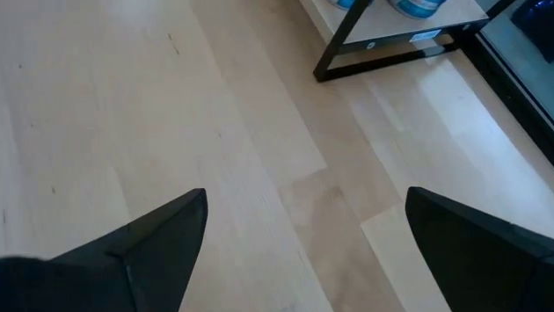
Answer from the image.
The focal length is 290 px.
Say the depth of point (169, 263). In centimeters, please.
7.9 cm.

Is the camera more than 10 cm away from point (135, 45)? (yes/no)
Yes.

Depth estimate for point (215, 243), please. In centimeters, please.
18.0 cm.

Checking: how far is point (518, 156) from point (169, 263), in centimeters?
34.5 cm.

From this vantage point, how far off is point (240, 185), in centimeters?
19.9 cm.

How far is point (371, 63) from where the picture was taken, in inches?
11.1 in.

